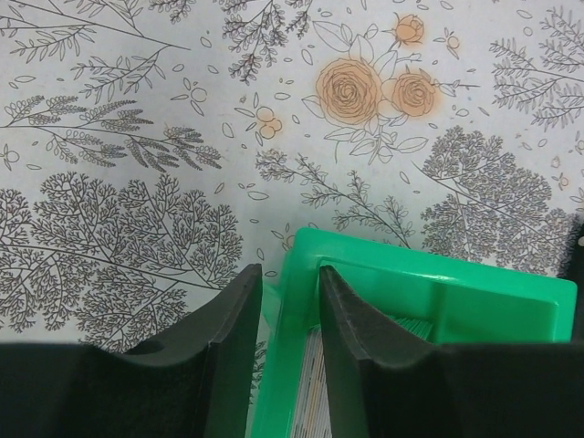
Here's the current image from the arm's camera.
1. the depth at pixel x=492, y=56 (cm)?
24.5 cm from the camera.
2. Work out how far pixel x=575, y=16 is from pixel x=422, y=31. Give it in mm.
Estimated: 113 mm.
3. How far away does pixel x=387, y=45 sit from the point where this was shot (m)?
I'd say 0.233 m.
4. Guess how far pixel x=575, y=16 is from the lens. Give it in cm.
I'd estimate 25.8 cm.
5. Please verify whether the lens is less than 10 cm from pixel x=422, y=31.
No
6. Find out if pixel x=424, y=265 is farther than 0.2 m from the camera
No
